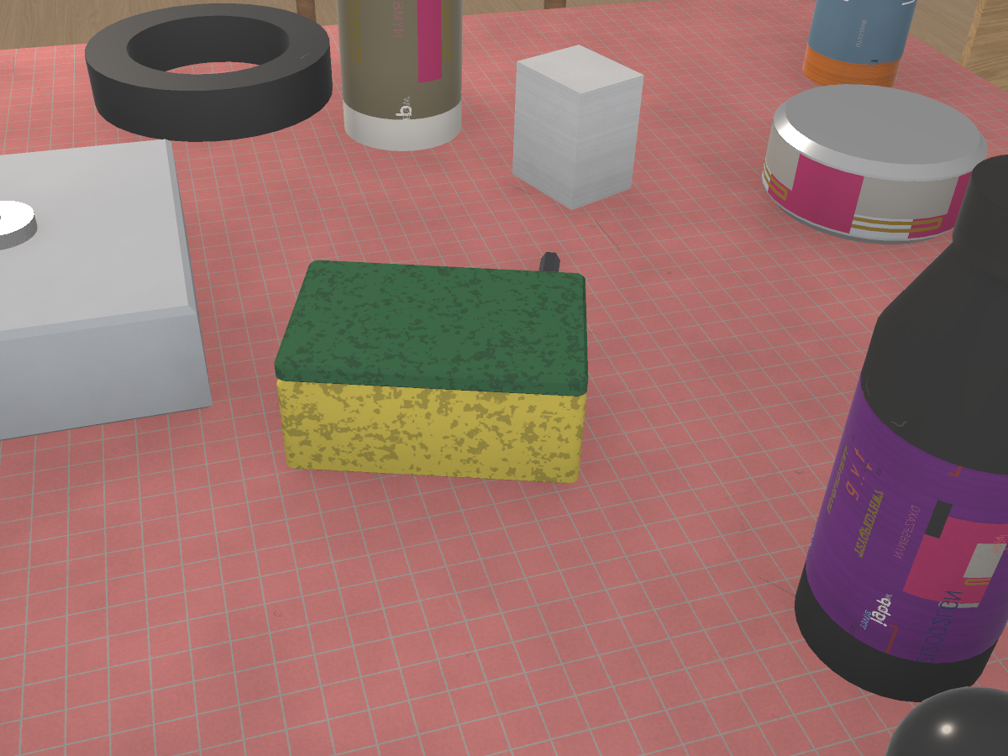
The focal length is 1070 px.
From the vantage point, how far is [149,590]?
0.276 m

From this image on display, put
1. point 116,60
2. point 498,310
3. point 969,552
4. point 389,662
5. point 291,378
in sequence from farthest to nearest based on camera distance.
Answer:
1. point 116,60
2. point 498,310
3. point 291,378
4. point 389,662
5. point 969,552

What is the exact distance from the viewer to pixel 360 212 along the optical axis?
435 mm

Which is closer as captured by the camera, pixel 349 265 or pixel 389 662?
pixel 389 662

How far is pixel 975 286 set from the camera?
20.4 cm

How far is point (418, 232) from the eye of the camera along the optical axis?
1.393ft

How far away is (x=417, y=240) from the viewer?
41.9 cm

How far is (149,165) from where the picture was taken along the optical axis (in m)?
0.380

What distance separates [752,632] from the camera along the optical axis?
0.272 meters

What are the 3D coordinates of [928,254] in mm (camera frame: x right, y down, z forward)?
(167, -49, 424)

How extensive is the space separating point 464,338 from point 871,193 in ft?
0.648

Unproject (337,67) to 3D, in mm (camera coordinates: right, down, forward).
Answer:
(-86, -160, 555)

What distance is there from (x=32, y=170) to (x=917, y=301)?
299 mm

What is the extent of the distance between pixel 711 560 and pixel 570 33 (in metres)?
0.398

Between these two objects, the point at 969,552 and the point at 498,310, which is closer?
the point at 969,552

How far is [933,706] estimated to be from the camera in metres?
0.217

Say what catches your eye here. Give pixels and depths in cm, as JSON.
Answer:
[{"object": "sponge", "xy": [435, 371], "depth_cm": 28.9}, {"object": "block", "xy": [575, 125], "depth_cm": 42.1}]

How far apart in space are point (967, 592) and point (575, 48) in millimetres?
293
